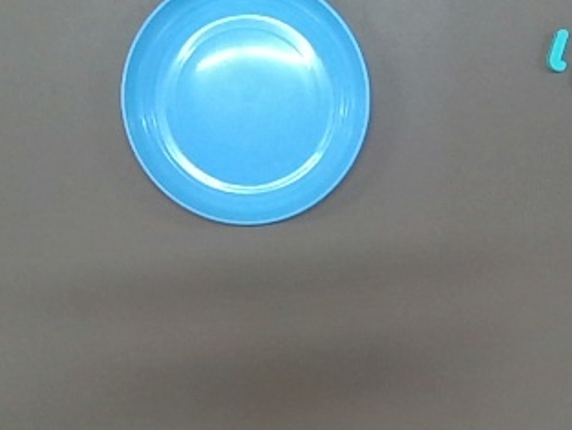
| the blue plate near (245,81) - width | 20 centimetres. |
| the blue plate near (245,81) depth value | 58 centimetres. |
